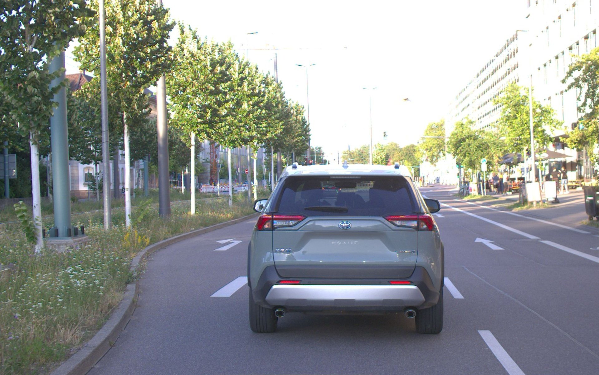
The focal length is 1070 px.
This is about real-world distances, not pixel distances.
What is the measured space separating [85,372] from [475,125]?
242 feet

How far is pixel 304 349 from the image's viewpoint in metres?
9.71

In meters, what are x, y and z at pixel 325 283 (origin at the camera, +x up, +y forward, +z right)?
(-0.82, 8.91, 0.24)

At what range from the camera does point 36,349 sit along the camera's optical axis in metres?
8.27

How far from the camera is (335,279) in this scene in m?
8.90

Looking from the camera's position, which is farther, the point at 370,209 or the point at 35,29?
the point at 35,29

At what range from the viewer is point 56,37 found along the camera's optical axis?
677 inches

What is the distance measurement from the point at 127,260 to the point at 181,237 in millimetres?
10658

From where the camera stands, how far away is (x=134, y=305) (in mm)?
12249

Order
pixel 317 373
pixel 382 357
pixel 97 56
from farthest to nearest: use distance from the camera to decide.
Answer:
pixel 97 56, pixel 382 357, pixel 317 373

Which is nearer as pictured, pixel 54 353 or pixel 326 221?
pixel 54 353

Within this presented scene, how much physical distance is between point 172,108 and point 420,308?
949 inches

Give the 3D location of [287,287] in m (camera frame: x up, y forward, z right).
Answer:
(-0.85, 8.90, -0.08)

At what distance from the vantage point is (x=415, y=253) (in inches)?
350

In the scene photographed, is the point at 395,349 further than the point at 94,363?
Yes

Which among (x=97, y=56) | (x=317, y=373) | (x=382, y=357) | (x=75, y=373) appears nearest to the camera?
(x=75, y=373)

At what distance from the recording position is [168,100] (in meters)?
32.2

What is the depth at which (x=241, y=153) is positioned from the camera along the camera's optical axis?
47.3 meters

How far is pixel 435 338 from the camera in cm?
934

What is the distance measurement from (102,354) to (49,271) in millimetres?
3661

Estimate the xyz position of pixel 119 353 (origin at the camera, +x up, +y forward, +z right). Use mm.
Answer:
(-1489, 9462, -1581)

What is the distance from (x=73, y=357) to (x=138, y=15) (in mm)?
19265

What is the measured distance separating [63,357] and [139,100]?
19.9 m
